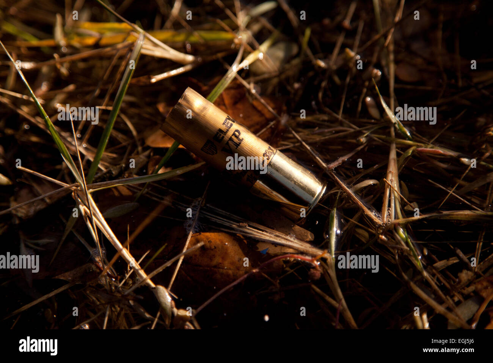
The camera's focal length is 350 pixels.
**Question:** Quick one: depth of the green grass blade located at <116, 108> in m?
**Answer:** The green grass blade located at <116, 108> lies at roughly 0.143m from the camera.

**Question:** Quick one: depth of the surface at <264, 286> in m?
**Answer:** The surface at <264, 286> lies at roughly 0.127m from the camera.

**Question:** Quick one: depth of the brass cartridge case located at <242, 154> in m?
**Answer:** The brass cartridge case located at <242, 154> lies at roughly 0.135m from the camera.

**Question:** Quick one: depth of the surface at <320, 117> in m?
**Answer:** The surface at <320, 117> lies at roughly 0.171m from the camera.

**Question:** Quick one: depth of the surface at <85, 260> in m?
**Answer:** The surface at <85, 260> lies at roughly 0.137m from the camera.

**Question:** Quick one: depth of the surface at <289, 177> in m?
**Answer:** The surface at <289, 177> lies at roughly 0.136m from the camera.

